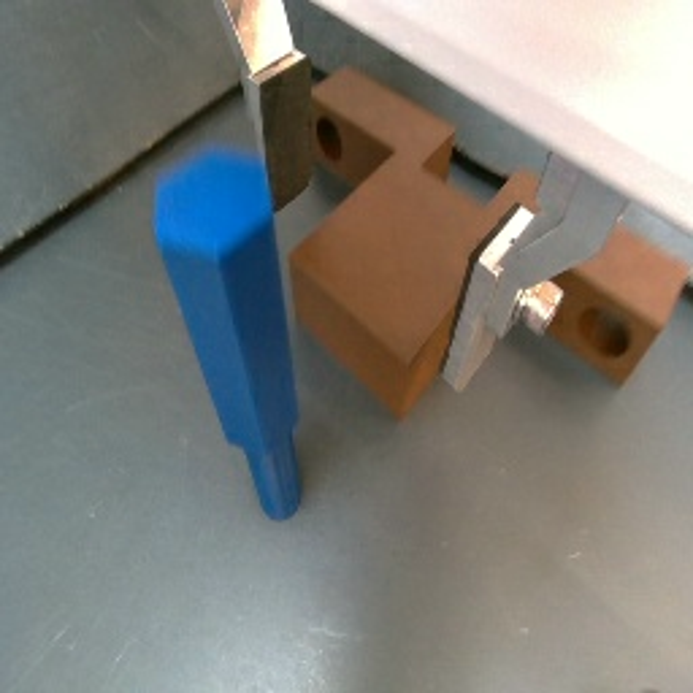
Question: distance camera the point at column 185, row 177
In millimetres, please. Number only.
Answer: 77

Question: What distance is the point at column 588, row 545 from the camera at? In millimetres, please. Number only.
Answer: 144

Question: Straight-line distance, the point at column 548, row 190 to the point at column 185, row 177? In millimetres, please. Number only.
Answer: 82

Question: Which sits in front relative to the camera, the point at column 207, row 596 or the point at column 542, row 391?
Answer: point at column 207, row 596

